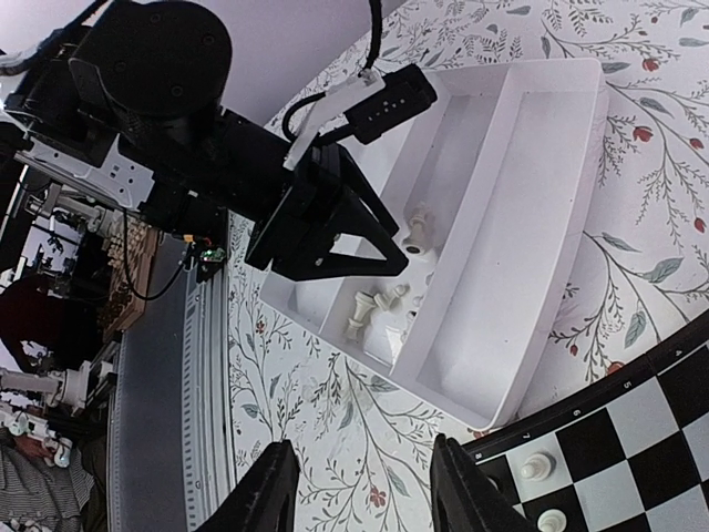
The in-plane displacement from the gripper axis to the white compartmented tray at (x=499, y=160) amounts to 11.2 centimeters to the right and 4.3 centimeters up.
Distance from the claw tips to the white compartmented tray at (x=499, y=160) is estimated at 25.1 centimeters.
